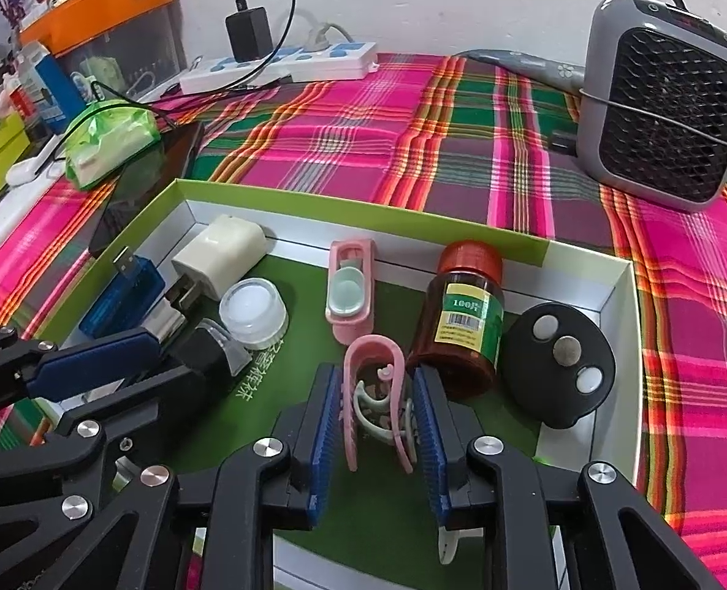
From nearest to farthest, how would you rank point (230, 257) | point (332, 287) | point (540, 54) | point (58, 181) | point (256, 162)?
point (332, 287), point (230, 257), point (256, 162), point (58, 181), point (540, 54)

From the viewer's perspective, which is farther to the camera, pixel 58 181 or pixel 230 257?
pixel 58 181

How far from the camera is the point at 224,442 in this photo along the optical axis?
0.134 meters

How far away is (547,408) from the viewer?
4.69 inches

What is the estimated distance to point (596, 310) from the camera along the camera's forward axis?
147 mm

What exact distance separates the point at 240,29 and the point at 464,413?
46.2 cm

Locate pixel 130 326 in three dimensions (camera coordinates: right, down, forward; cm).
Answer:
(-12.2, 1.8, 17.0)

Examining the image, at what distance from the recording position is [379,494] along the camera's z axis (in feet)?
0.386

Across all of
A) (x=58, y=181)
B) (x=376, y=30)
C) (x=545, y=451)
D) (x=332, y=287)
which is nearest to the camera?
(x=545, y=451)

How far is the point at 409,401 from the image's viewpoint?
0.122m

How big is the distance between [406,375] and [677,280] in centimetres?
16.4

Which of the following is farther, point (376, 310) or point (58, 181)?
point (58, 181)

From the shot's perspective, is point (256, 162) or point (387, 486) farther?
point (256, 162)

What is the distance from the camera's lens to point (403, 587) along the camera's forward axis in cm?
9.6

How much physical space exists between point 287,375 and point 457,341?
71 mm

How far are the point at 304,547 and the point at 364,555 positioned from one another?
0.068ft

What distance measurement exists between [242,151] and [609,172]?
0.265 meters

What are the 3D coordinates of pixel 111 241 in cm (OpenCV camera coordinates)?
(-17.2, -3.5, 21.4)

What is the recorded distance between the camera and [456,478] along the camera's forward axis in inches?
2.83

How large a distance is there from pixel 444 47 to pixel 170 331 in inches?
17.91

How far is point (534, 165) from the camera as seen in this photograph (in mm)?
219

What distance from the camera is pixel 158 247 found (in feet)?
0.645

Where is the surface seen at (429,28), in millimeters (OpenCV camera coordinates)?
(82, -338, 388)
